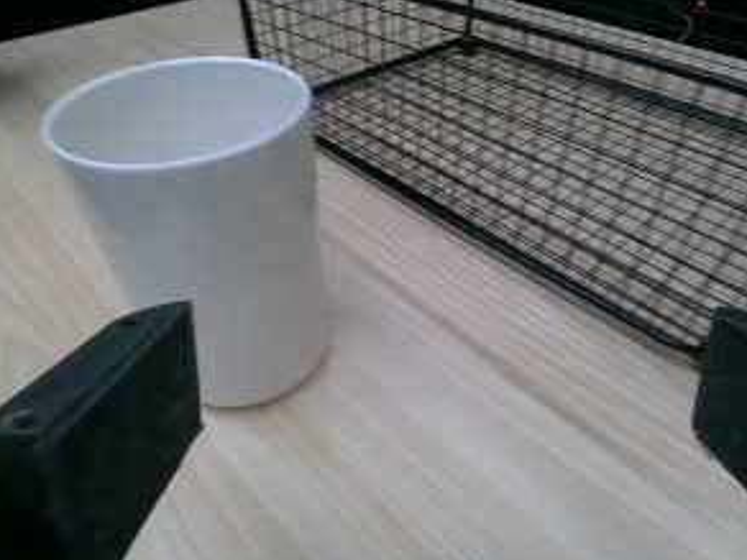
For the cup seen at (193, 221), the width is 0.065 m.
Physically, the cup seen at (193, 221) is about 0.118 m in length.
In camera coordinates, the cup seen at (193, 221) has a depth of 0.141 m.
